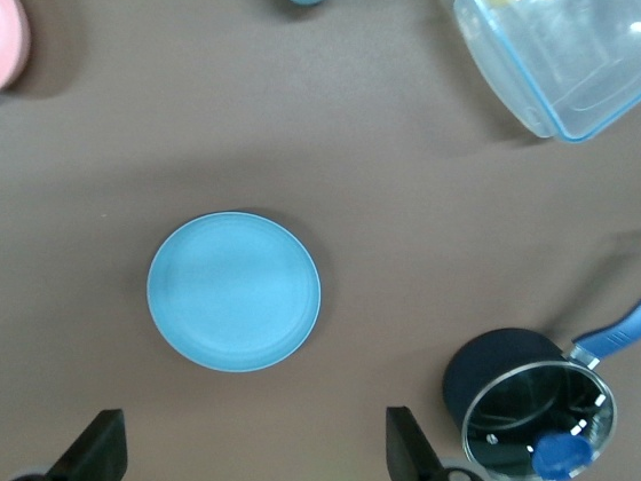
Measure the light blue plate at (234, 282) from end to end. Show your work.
Real size ≈ 20.5 cm
Endpoints: (148, 292), (319, 292)
Size in the image = 319 - 148 = 171 px
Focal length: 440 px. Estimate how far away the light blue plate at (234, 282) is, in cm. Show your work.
Depth = focal length * real size / size in the image = 440 * 20.5 / 171 = 52.7 cm
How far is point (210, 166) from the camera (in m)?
0.490
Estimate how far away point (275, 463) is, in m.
0.620
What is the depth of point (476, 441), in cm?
53.2
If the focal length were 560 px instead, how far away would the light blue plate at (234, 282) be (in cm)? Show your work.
Depth = focal length * real size / size in the image = 560 * 20.5 / 171 = 67.1 cm
